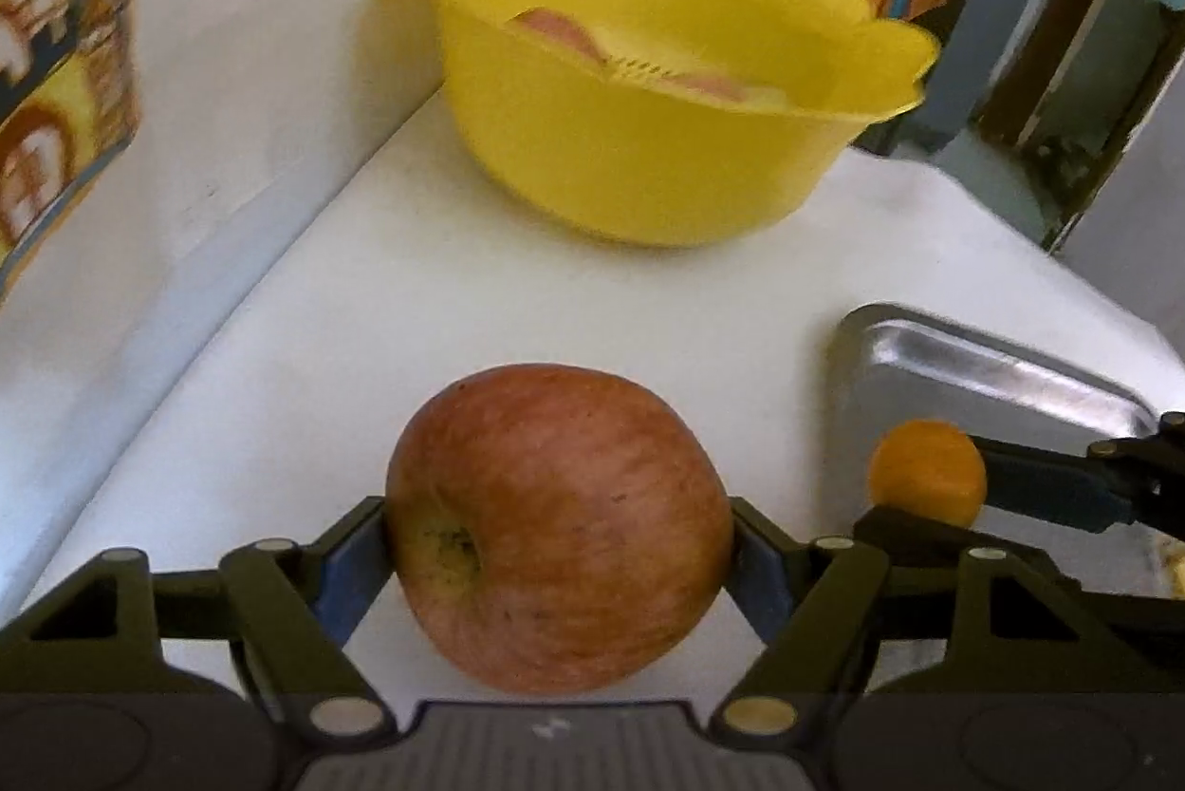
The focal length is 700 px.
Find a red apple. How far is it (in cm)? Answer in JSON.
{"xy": [556, 516], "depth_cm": 11.2}
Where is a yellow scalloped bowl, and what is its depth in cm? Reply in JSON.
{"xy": [620, 152], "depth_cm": 21.8}
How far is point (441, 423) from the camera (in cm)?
12.6
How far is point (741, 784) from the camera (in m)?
0.049
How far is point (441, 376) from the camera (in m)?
0.232
